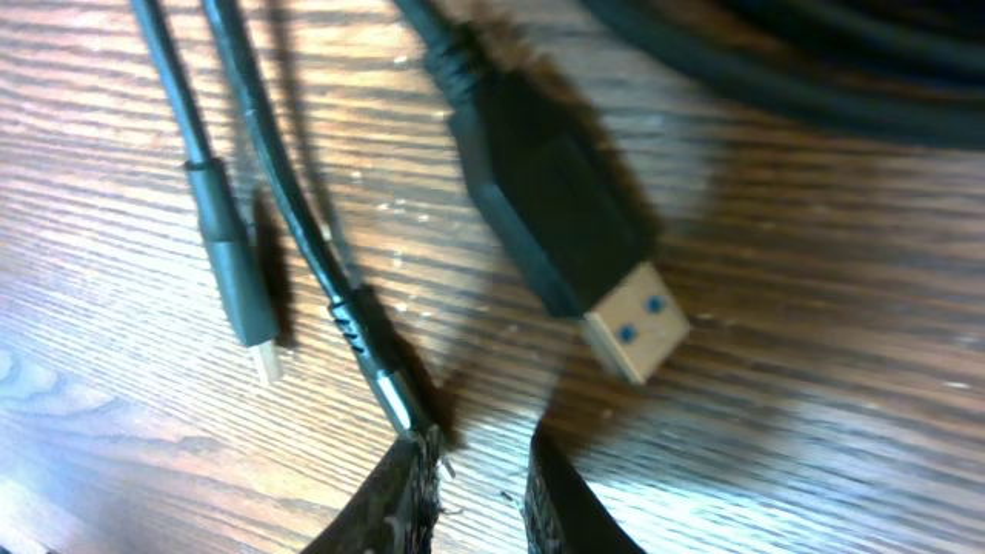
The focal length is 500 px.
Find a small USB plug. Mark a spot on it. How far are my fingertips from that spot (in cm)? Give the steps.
Where the fingertips would meet: at (487, 458), depth: about 9.5 cm
Small USB plug: at (634, 325), depth: about 7.1 cm
Ahead = object depth - fingertip depth = 7.1 - 9.5 = -2.4 cm
Right of the fingertips: about 2.1 cm
Down from the fingertips: about -2.8 cm
Distance = sqrt(ahead^2 + right^2 + down^2) = sqrt((-2.4)^2 + 2.1^2 + (-2.8)^2) = 4.2 cm
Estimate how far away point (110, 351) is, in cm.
15.8
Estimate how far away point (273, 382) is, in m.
0.13
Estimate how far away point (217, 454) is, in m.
0.16
